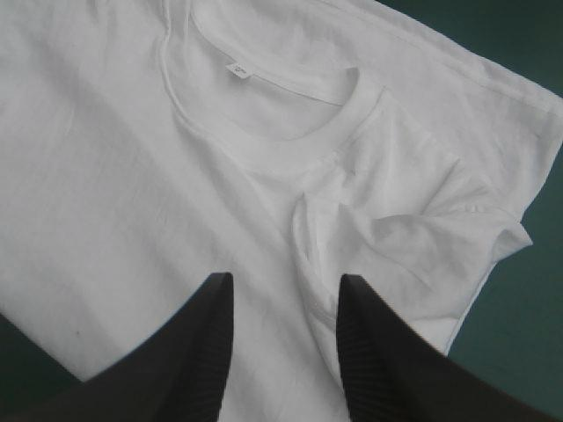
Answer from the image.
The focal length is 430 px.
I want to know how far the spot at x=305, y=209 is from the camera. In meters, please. roughly 0.288 m
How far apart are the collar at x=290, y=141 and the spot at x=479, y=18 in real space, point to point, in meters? roughly 0.169 m
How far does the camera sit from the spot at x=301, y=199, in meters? roughly 0.292 m
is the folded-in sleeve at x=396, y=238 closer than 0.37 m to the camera yes
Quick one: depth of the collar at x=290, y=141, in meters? roughly 0.307 m
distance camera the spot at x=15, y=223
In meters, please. roughly 0.303 m
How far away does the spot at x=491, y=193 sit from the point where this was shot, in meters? roughly 0.281 m
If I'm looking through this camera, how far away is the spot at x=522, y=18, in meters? roughly 0.322 m
